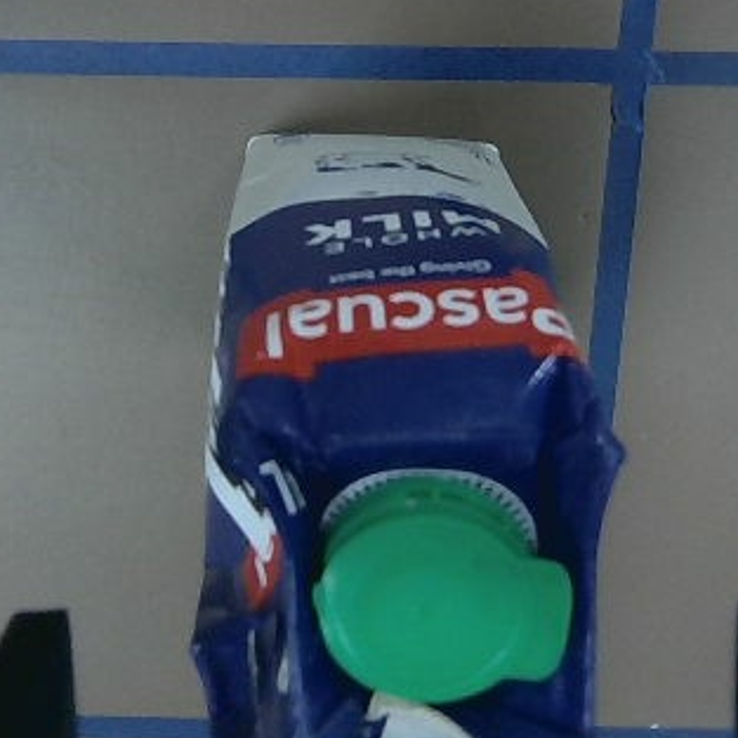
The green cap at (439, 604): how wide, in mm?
Probably around 35 millimetres.
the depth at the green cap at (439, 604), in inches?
The depth is 5.9 inches.
